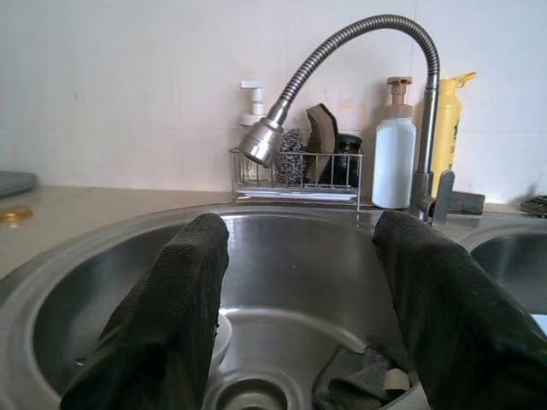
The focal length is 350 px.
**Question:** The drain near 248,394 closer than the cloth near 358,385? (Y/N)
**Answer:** N

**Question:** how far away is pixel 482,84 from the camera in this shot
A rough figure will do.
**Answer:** approximately 51 centimetres

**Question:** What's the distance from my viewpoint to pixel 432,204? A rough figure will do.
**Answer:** approximately 43 centimetres

